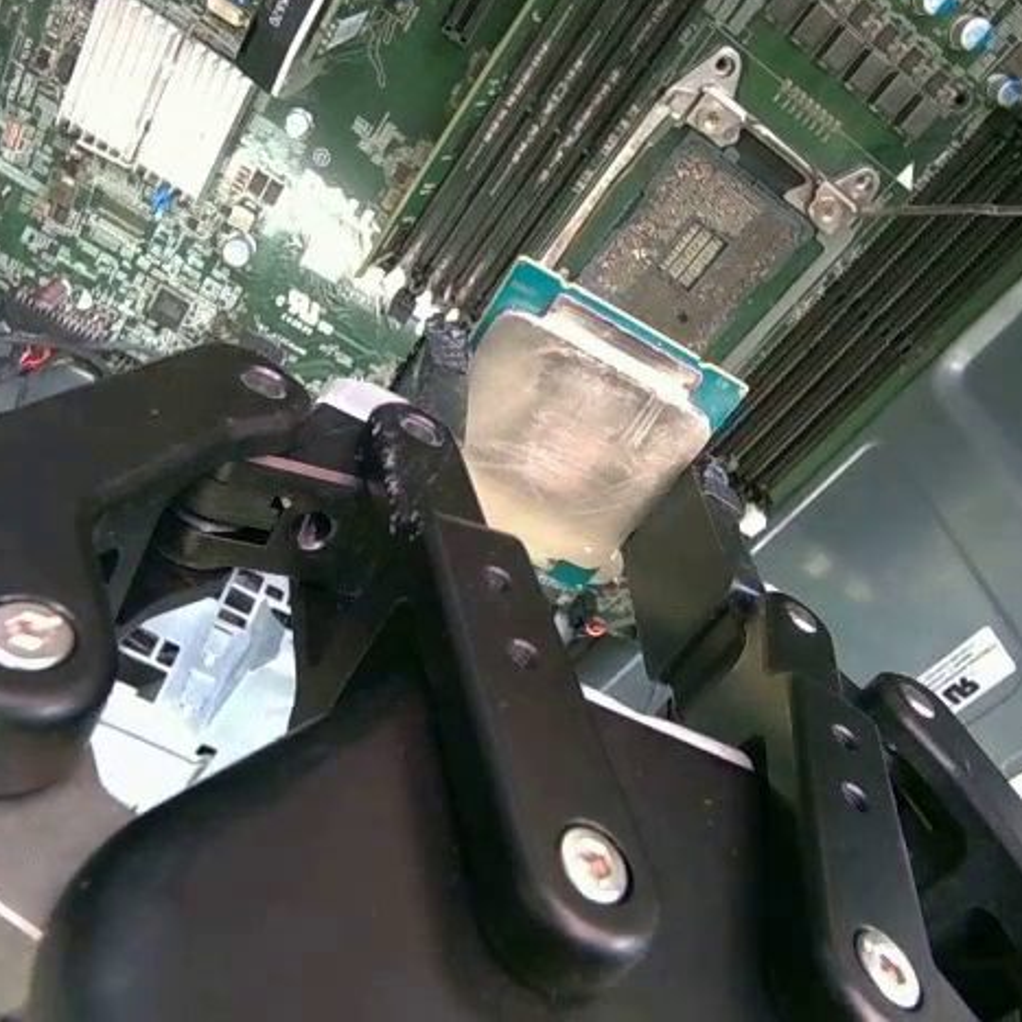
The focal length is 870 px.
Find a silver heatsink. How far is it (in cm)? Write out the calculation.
Pixel: (154, 101)
Endpoints: (118, 163), (181, 33)
Apparent span = √((181 - 118)² + (163 - 33)²) = 144 px
Actual span ≈ 4.3 cm
Depth = focal length · actual span / apparent span = 870 · 4.3 / 144 = 26.0 cm
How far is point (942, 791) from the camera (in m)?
0.100
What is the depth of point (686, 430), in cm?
14.5
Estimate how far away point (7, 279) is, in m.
0.287
